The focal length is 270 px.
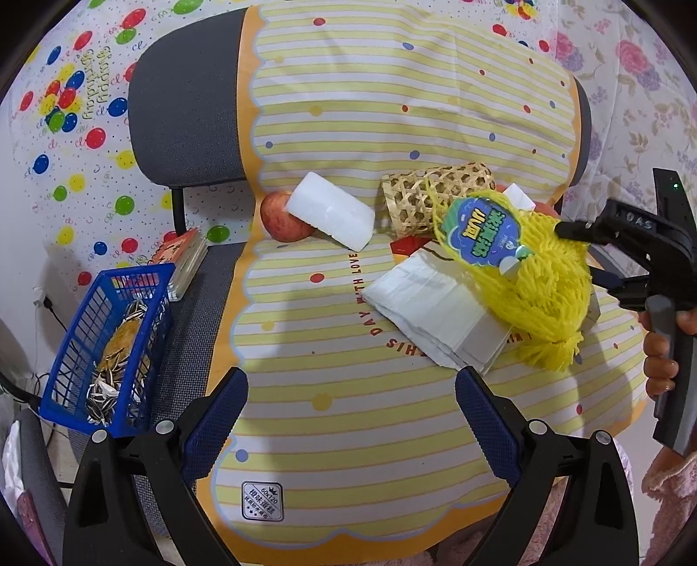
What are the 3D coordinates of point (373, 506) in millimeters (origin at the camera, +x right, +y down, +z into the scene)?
(14, 136, 135)

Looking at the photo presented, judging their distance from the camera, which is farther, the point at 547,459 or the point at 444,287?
the point at 444,287

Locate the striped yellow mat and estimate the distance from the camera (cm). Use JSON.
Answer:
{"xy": [348, 435], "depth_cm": 16.9}

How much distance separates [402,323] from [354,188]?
215 mm

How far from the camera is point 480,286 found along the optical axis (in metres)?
0.208

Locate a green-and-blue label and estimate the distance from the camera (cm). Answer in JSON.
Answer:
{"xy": [479, 230], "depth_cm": 19.9}

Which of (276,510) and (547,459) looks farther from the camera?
(276,510)

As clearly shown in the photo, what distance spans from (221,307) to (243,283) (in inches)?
1.54

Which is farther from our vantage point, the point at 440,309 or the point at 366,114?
the point at 366,114

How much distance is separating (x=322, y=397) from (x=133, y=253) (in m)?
0.574

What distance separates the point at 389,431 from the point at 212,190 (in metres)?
0.506

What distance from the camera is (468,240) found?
0.207 meters

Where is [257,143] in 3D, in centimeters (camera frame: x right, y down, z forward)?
(-11.9, -19.5, 28.8)

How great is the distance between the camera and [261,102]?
0.254 m

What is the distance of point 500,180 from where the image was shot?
0.371 metres

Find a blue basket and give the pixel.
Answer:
(109, 348)

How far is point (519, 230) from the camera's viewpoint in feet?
0.586

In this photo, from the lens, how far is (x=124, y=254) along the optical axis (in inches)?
17.65

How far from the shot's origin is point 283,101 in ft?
0.842

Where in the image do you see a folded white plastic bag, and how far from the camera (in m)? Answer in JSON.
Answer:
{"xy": [435, 314], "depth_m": 0.221}

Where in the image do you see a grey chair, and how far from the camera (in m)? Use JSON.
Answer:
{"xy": [183, 109], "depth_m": 0.236}

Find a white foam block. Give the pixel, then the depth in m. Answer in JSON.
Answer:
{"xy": [333, 209], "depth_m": 0.286}

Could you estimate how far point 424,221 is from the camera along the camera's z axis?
301 mm
